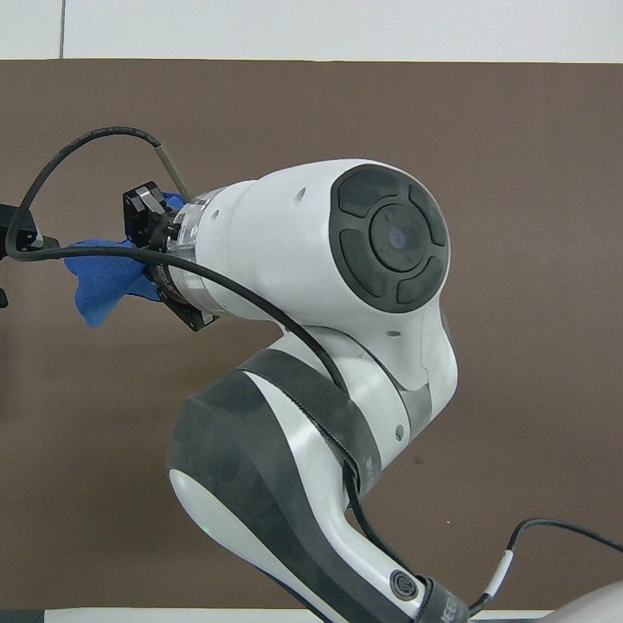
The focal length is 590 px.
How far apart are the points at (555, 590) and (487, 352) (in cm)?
33.6
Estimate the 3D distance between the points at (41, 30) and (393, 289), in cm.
88.9
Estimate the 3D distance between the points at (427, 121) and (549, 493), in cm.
56.5
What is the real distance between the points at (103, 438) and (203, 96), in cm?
52.2
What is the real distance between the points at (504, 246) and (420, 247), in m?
0.643
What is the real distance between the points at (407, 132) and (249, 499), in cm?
72.6
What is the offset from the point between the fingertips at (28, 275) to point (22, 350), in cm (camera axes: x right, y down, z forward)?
-12.4, 9.1, 24.4
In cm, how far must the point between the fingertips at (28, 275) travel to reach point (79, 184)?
32.0
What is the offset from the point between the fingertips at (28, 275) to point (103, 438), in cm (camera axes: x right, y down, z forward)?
-0.7, 21.6, 24.0
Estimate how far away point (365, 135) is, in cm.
88.6
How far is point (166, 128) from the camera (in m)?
0.887
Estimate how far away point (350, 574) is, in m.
0.275
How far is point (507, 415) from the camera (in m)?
0.843
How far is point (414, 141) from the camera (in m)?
0.883
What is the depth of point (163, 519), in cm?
82.3
